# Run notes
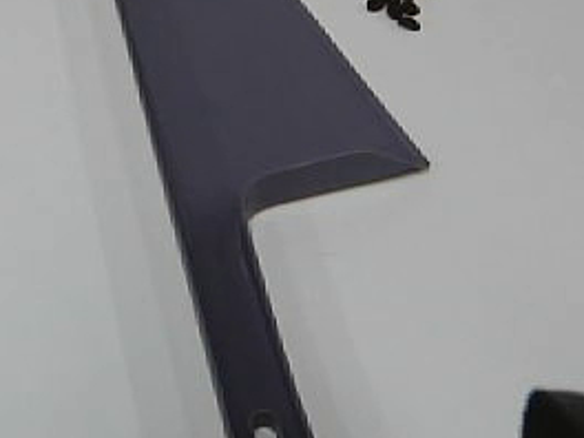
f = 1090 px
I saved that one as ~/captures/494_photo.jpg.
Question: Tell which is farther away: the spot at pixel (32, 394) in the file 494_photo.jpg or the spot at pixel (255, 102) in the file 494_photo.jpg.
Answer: The spot at pixel (255, 102) in the file 494_photo.jpg.

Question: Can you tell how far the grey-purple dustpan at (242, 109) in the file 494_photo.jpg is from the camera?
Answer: 51.1 centimeters.

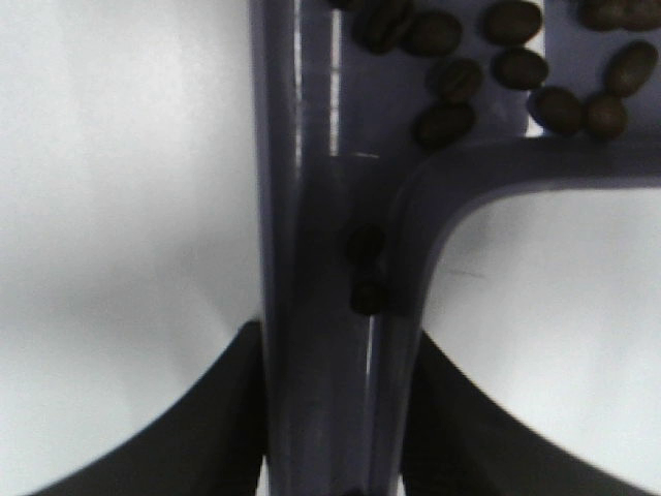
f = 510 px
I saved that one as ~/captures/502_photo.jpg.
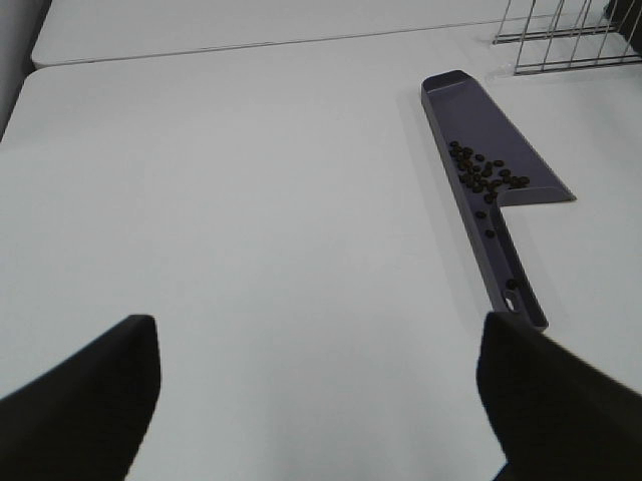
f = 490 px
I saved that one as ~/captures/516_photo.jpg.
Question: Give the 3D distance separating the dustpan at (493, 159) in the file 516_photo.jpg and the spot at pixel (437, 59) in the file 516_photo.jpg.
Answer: 19.8 centimeters.

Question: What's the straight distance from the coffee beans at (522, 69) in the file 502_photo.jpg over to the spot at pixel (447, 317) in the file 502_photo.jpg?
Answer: 5.7 centimeters.

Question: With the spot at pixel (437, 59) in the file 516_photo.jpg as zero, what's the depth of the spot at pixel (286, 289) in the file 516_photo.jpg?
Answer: -22.7 centimeters.

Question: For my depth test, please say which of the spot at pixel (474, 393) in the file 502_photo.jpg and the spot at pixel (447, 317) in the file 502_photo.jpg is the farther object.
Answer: The spot at pixel (447, 317) in the file 502_photo.jpg.

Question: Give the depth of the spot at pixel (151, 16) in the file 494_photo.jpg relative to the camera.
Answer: 55.5 centimeters.

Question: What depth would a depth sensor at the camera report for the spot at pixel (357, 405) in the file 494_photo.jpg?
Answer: 41.6 centimeters.

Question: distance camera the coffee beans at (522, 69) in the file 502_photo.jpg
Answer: 9.3 centimeters.

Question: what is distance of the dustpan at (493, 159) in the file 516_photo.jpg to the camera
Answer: 53.0 centimeters.

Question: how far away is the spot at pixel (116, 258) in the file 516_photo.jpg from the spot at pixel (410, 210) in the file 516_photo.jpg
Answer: 28.2 centimeters.

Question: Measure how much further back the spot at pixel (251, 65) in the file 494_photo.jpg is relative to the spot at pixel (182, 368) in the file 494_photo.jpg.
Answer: 10.1 centimeters.

